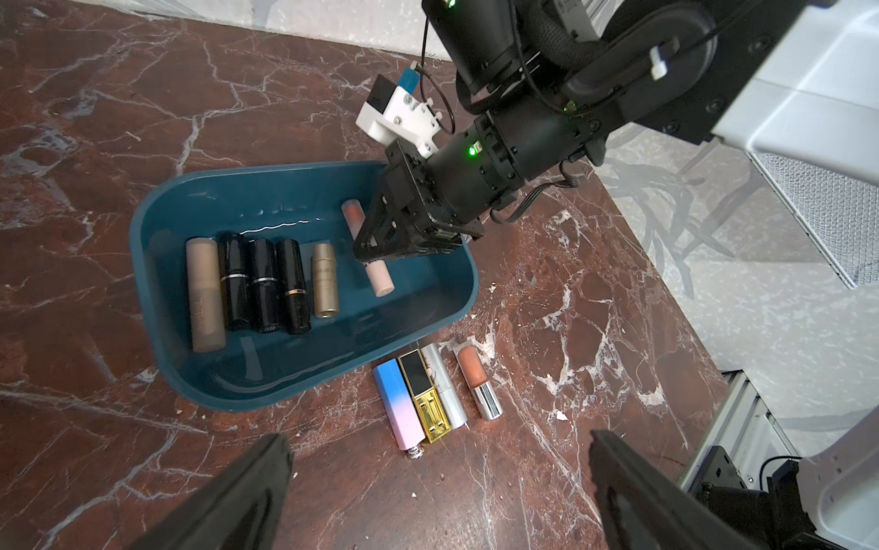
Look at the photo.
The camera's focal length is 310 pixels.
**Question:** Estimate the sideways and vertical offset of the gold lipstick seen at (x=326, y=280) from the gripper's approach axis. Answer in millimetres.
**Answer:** The in-plane displacement from the gripper axis to the gold lipstick seen at (x=326, y=280) amounts to 101 millimeters left and 44 millimeters down.

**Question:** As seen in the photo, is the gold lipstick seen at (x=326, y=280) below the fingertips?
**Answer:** No.

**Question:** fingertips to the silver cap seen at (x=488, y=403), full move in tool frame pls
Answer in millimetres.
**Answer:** The hand-frame displacement from the fingertips to the silver cap seen at (x=488, y=403) is 51 millimeters right, 158 millimeters down and 157 millimeters forward.

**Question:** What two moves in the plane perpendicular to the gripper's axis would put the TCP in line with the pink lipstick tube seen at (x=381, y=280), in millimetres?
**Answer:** The alignment correction needed for the pink lipstick tube seen at (x=381, y=280) in the gripper frame is 53 millimeters left and 51 millimeters down.

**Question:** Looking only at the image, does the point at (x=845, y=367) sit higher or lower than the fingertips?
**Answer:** In the image, the point at (x=845, y=367) appears higher than the fingertips.

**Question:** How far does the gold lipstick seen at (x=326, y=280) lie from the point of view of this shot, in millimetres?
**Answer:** The estimated depth of the gold lipstick seen at (x=326, y=280) from the camera is 281 millimeters.

